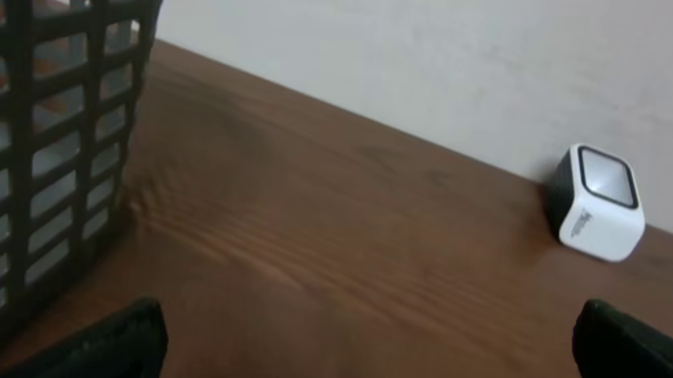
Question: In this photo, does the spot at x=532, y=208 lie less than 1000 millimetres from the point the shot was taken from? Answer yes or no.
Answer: yes

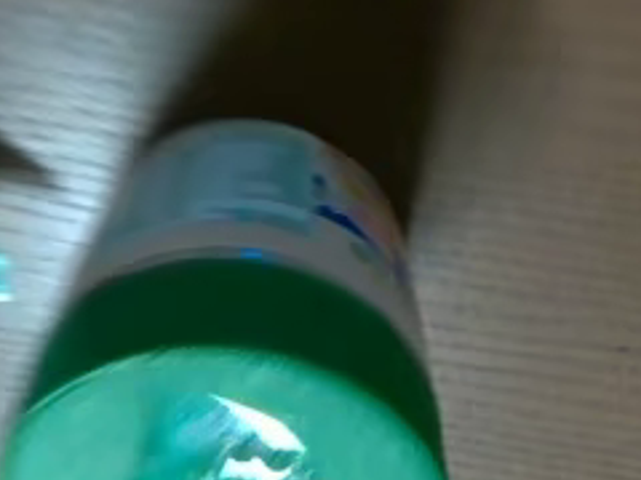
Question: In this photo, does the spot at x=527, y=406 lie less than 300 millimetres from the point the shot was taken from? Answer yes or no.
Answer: yes

